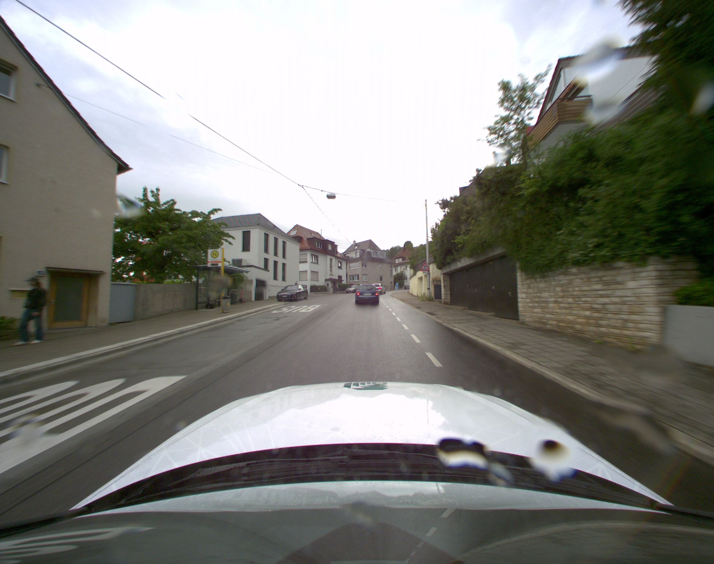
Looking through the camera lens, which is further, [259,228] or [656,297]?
[259,228]

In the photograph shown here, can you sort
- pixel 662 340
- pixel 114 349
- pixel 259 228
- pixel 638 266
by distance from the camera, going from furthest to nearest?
pixel 259 228
pixel 114 349
pixel 638 266
pixel 662 340

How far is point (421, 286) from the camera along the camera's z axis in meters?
28.2

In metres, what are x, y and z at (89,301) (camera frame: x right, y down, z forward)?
(-10.93, 0.84, 10.71)

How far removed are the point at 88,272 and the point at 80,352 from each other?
6.47 m

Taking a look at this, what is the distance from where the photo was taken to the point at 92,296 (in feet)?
35.3

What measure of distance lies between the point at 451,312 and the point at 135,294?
1493 centimetres

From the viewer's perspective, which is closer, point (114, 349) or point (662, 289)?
point (662, 289)

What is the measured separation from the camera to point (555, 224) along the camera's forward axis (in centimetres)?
785

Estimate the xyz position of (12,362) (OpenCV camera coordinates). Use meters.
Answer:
(-6.99, 1.62, 5.35)

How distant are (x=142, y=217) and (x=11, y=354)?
12.4m

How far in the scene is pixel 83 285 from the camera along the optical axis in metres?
10.6

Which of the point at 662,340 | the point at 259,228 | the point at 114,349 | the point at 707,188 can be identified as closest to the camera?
the point at 707,188

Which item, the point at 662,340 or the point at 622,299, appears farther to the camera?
the point at 622,299

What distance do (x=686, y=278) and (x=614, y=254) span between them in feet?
3.63

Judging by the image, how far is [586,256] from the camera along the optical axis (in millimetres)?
6147

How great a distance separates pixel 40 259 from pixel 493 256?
56.2 ft

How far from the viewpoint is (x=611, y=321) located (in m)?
5.72

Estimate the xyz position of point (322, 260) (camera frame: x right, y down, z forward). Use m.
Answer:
(-7.44, -3.66, 50.10)

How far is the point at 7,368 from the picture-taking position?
16.0 feet

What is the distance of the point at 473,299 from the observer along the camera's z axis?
14.3 meters

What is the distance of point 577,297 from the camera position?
668 cm

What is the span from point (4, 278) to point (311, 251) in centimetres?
3894
